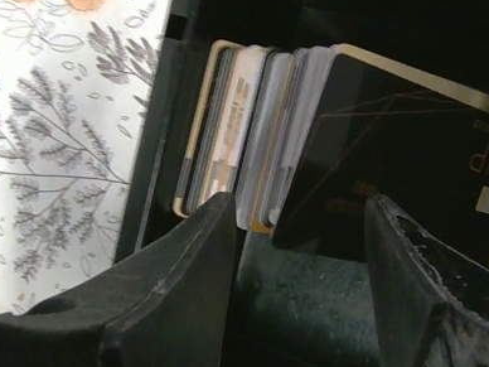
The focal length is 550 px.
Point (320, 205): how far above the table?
69 mm
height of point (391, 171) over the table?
61 mm
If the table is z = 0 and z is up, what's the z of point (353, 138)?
68 mm
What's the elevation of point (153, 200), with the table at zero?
73 mm
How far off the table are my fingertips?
74 mm
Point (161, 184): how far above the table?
72 mm
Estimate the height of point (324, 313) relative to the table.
0 mm
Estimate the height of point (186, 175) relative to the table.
69 mm
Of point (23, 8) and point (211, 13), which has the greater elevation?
Point (211, 13)
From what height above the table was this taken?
215 mm
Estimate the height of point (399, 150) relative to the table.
60 mm
